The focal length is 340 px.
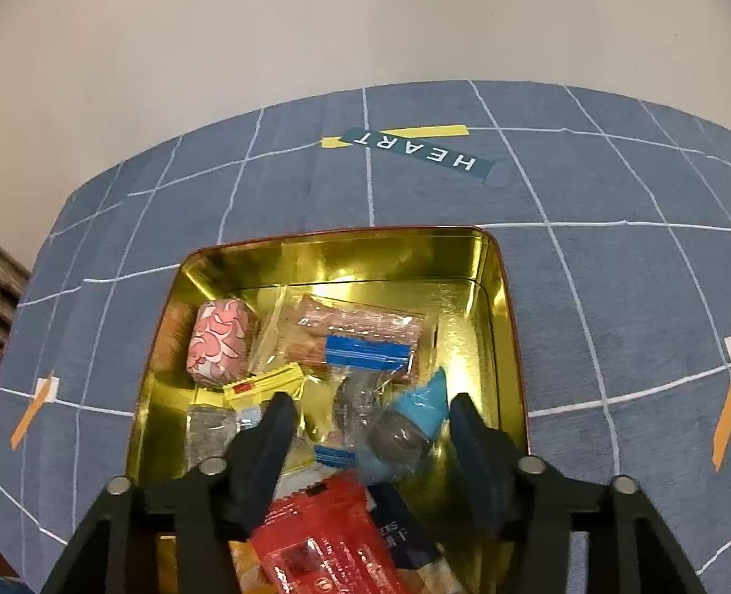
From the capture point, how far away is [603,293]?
0.176 meters

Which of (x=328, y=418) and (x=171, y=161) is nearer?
(x=328, y=418)

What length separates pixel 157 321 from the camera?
0.223 metres

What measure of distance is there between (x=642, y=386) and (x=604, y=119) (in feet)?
0.988

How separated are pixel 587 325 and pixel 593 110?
28.7 cm

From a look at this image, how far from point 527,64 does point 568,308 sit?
1.041ft

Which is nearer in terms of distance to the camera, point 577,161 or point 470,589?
point 470,589

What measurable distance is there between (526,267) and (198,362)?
0.663 feet

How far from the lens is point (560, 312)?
17.6 cm

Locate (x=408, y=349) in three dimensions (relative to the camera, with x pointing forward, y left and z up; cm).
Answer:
(14.9, -1.9, -2.4)

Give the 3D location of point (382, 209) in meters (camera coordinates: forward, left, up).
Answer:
(0.238, -0.012, 0.063)

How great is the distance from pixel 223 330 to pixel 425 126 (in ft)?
0.820

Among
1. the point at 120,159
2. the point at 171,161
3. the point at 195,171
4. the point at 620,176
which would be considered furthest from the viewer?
the point at 120,159

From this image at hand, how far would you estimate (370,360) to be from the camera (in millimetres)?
149

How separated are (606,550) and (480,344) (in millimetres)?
133

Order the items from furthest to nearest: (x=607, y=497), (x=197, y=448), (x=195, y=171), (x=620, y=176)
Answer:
(x=195, y=171) > (x=620, y=176) > (x=197, y=448) > (x=607, y=497)

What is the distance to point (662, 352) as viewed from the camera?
14.8 centimetres

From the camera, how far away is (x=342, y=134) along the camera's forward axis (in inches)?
11.78

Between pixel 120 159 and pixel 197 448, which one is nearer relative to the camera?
pixel 197 448

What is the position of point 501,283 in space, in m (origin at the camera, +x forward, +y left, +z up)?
(0.139, -0.059, 0.006)

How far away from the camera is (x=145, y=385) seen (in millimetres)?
142

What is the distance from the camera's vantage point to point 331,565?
0.104 metres

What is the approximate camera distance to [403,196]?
242 millimetres
